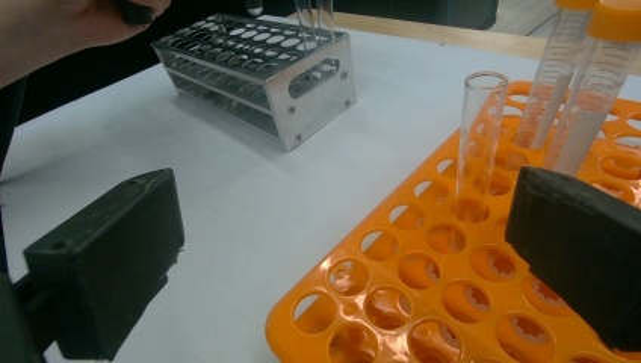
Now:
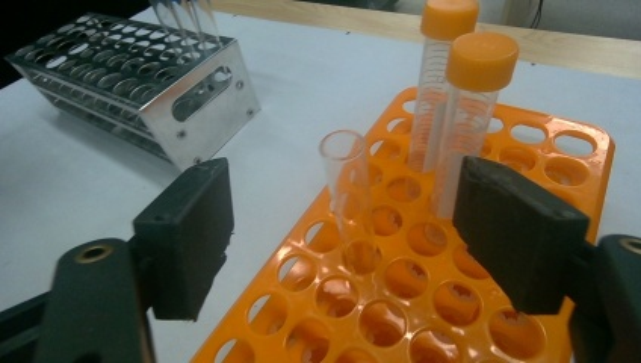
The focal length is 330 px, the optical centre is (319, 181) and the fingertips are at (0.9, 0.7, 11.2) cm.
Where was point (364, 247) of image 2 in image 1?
[473, 206]
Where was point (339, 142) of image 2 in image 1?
[486, 80]
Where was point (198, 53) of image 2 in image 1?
[314, 43]
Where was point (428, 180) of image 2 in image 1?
[537, 156]
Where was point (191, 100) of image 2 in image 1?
[302, 83]
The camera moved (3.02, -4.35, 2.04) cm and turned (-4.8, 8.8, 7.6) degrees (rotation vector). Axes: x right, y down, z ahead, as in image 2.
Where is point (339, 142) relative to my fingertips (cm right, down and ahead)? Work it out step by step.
Same point in image 1: (486, 80)
Lens distortion: small
With the camera's turn undone = (486, 80) rotated by (4.8, -8.8, -7.6) degrees = (415, 38)
Shift in y = 38 − 142 = -104 px
Pixels from centre = 38 − 181 = -143 px
Depth = (focal length × move down − pixels from centre × move ahead) / shift = (330 × (-4.35) − (-143) × 2.04) / (-104) = (-1435.5 − (-291.72)) / (-104) = -1143.78 / (-104) = 11.0 cm
Right of the camera = (x − centre x) × depth / focal length = (339 − 319) × 11.0 / 330 = 0.7 cm
Down from the camera = (y − centre y) × depth / focal length = (142 − 181) × 11.0 / 330 = -1.3 cm
From the fingertips = (right, down, depth) − fingertips = (0.7, -1.3, 11.0) − (0.9, 0.7, 11.2) = (-0.2, -2.0, -0.2) cm
Would closing now pinch that exact spot? no
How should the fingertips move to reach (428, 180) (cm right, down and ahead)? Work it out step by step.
Same point in image 1: (537, 156)
Lens distortion: small
With the camera's turn undone = (537, 156) rotated by (4.8, -8.8, -7.6) degrees = (466, 108)
Shift in y = 108 − 180 = -72 px
Pixels from centre = 108 − 181 = -73 px
Depth = (focal length × move down − pixels from centre × move ahead) / shift = (330 × (-4.35) − (-73) × 2.04) / (-72) = (-1435.5 − (-148.92)) / (-72) = -1286.58 / (-72) = 17.9 cm
Right of the camera = (x − centre x) × depth / focal length = (428 − 319) × 17.9 / 330 = 5.9 cm
Down from the camera = (y − centre y) × depth / focal length = (180 − 181) × 17.9 / 330 = -0.1 cm
From the fingertips = (right, down, depth) − fingertips = (5.9, -0.1, 17.9) − (0.9, 0.7, 11.2) = (5.0, -0.8, 6.7) cm
Would closing now pinch that exact spot? no
